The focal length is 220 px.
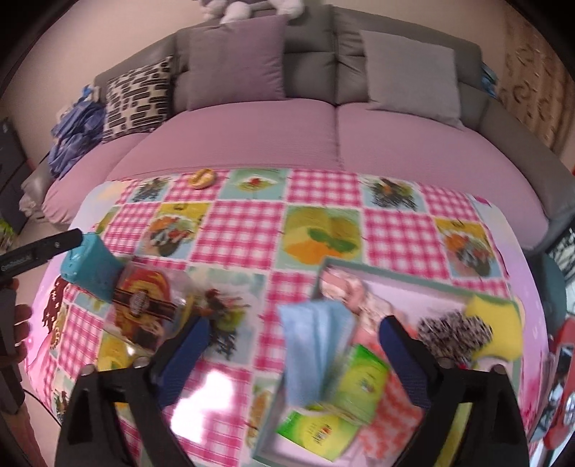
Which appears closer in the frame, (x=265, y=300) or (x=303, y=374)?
(x=303, y=374)

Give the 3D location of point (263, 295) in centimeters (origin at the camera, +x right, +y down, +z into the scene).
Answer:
(-3.3, 5.0, 26.0)

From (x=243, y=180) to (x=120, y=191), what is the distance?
0.342 metres

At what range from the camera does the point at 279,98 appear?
671 millimetres

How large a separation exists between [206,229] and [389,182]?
32.8 cm

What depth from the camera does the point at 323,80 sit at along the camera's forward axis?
26.91 inches

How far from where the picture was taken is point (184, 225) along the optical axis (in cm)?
33.3

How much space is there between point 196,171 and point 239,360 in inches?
16.73

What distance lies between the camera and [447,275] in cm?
25.0

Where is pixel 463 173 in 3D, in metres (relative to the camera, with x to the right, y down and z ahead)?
(0.443, -0.208, 0.415)

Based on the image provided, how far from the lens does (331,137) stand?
53.8cm

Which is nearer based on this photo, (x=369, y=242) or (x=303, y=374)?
(x=303, y=374)

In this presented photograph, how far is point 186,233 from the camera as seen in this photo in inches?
12.73

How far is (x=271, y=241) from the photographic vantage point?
304 mm

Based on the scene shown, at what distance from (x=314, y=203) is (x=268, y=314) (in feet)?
0.616

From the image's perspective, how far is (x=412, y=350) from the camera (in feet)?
0.267

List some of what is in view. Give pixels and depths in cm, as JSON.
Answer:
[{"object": "tray", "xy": [413, 294], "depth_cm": 23.6}, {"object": "blue cloth", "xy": [309, 345], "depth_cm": 16.7}]

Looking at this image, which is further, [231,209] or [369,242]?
[231,209]
